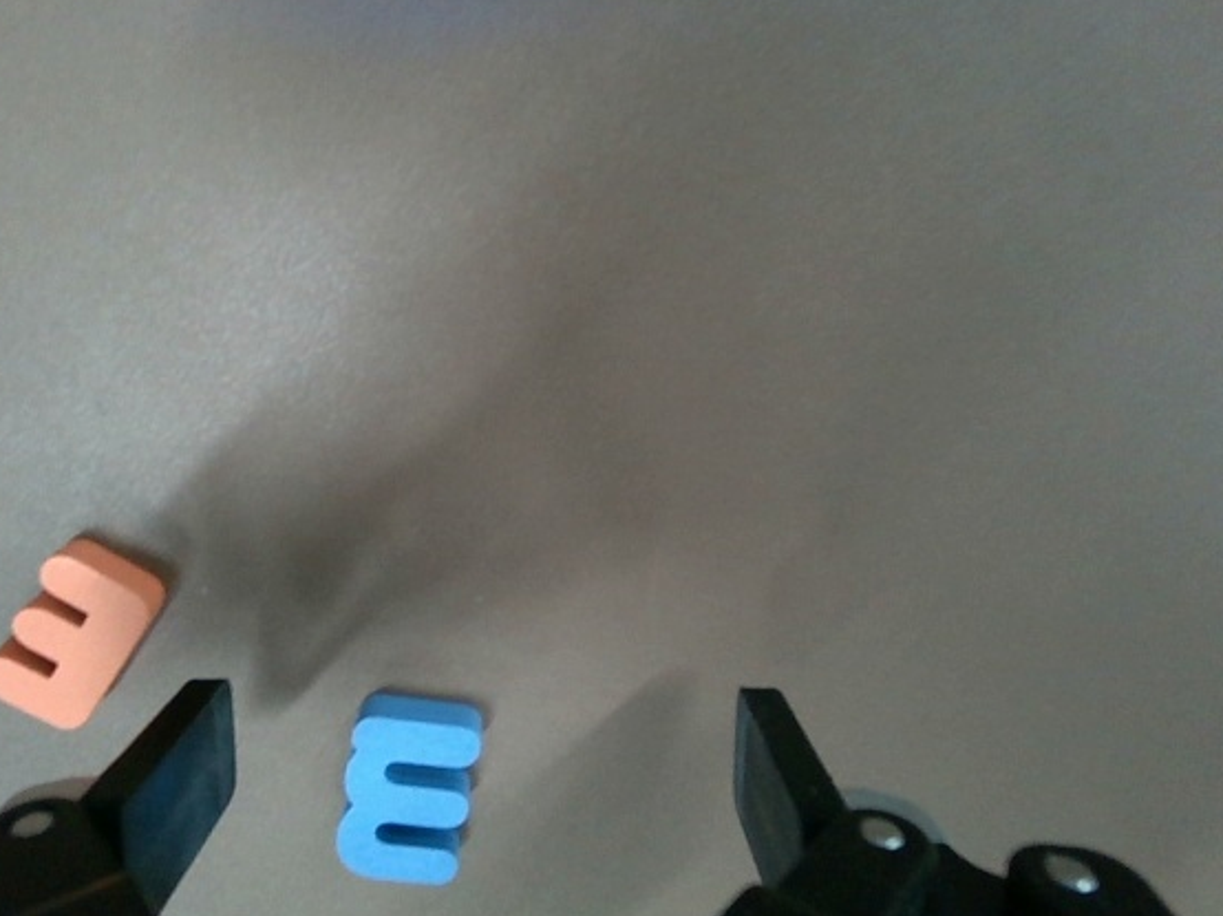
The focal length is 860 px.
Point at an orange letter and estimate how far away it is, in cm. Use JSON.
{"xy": [71, 627], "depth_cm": 15.0}
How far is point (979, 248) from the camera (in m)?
0.15
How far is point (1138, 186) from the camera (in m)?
0.15
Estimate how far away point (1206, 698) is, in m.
0.18
